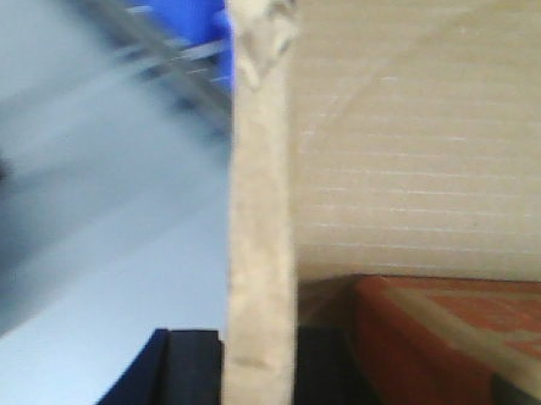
Query: What distance separates the point at [410, 59] from the camera in cm? Leave out the unit.
Result: 26.8
Query: What distance separates the point at [232, 365] from the camera in cm? Leave out the unit.
Result: 7.9
Query: What distance separates the point at [312, 77] from the camera in cm? Leave out the unit.
Result: 27.2
Query: What distance separates the point at [166, 382] from the camera in cm? Leave out the unit.
Result: 9.0
